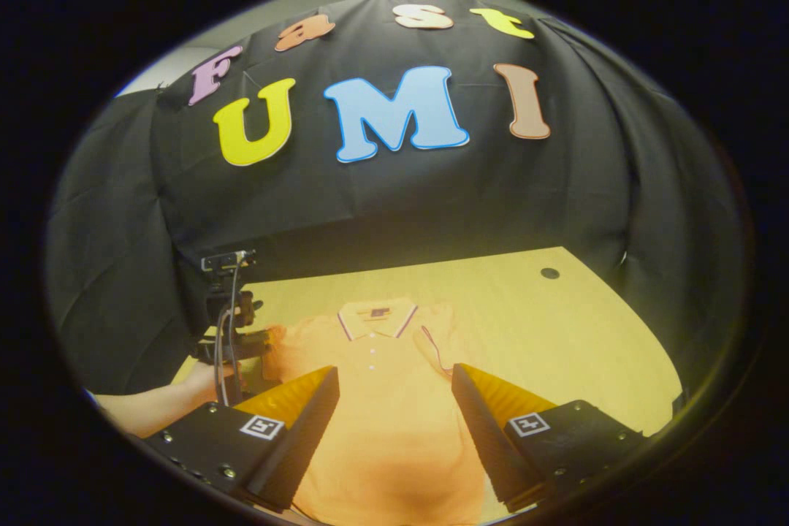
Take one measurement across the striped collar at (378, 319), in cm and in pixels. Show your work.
Actual size ≈ 15.2 cm
Opposite edges: (340, 323), (411, 316)
Size in the image = √((411 - 340)² + (323 - 316)²) = 71 px
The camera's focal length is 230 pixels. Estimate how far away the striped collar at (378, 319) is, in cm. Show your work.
Depth = focal length · actual size / size in the image = 230 · 15.2 / 71 = 49.2 cm
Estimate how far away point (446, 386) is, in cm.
31.2
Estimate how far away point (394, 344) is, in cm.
41.2
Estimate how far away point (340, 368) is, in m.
0.37
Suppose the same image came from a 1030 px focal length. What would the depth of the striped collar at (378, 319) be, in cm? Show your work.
Depth = focal length · actual size / size in the image = 1030 · 15.2 / 71 = 220.5 cm
